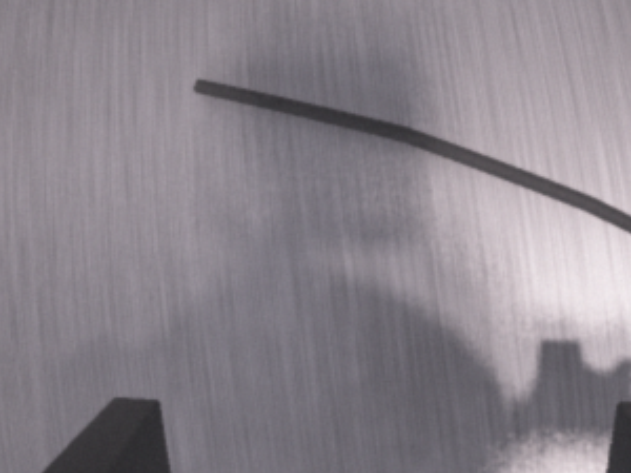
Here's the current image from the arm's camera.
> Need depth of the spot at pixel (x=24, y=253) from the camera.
The estimated depth of the spot at pixel (x=24, y=253) from the camera is 20.2 centimetres.
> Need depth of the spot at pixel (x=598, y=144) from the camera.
The estimated depth of the spot at pixel (x=598, y=144) from the camera is 15.4 centimetres.
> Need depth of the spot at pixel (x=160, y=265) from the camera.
The estimated depth of the spot at pixel (x=160, y=265) from the camera is 18.6 centimetres.
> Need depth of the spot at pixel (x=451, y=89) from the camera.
The estimated depth of the spot at pixel (x=451, y=89) from the camera is 16.7 centimetres.
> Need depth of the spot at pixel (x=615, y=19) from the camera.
The estimated depth of the spot at pixel (x=615, y=19) from the camera is 15.6 centimetres.
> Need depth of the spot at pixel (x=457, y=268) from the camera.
The estimated depth of the spot at pixel (x=457, y=268) from the camera is 16.1 centimetres.
